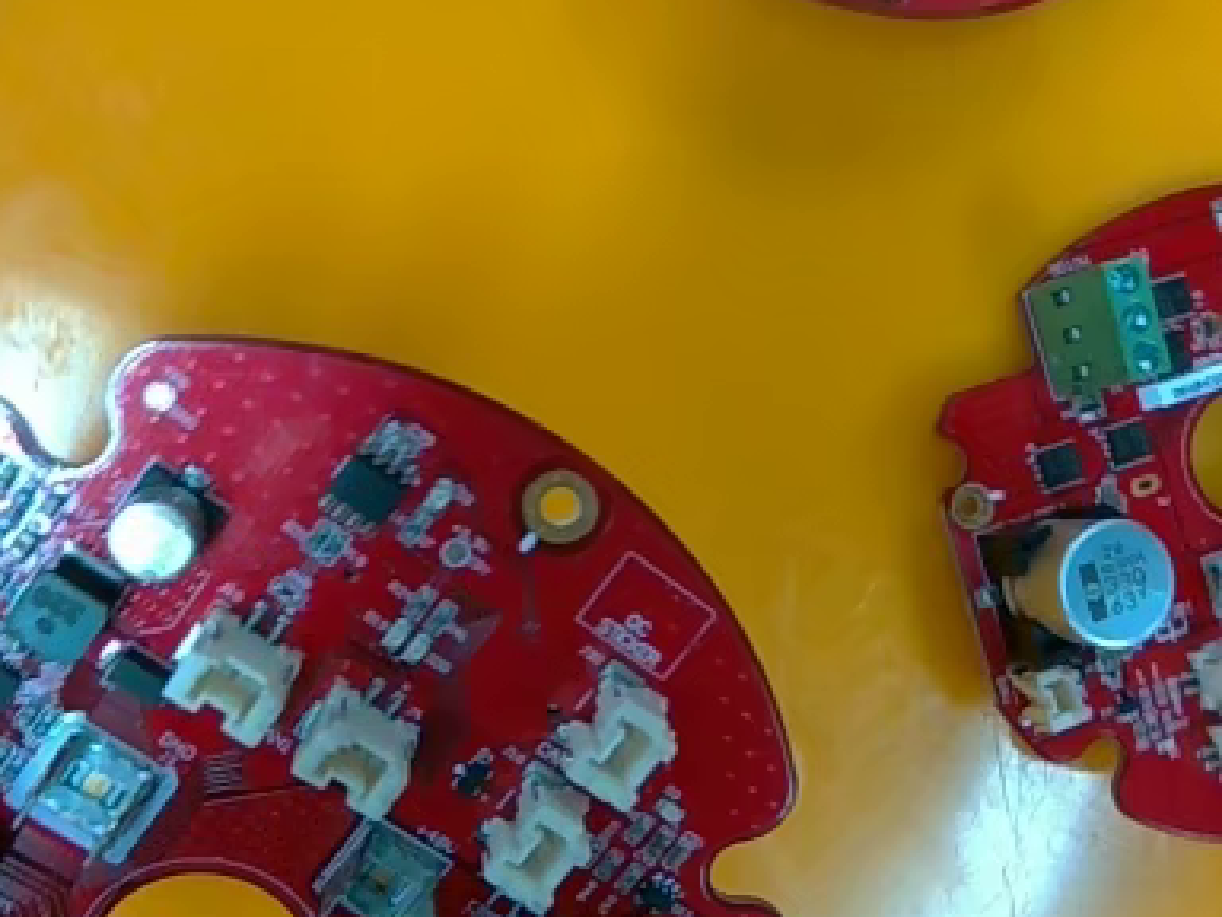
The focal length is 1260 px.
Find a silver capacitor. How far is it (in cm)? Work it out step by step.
Pixel: (1109, 581)
Opposite edges: (1043, 545), (1165, 619)
Size in the image = √((1165 - 1043)² + (619 - 545)²) = 143 px
Actual size ≈ 1.7 cm
Distance from the camera = focal length × actual size / size in the image = 1260 × 1.7 / 143 = 15.0 cm
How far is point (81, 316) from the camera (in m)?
0.145
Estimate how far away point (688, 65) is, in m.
0.155
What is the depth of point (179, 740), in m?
0.114
